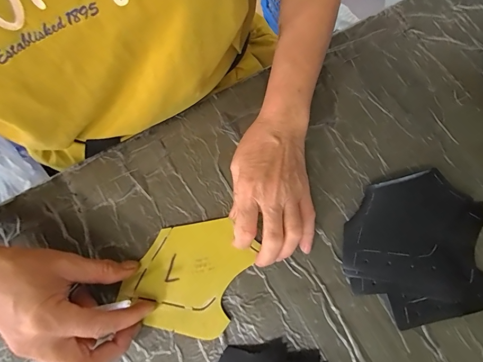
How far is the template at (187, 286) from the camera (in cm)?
29.5
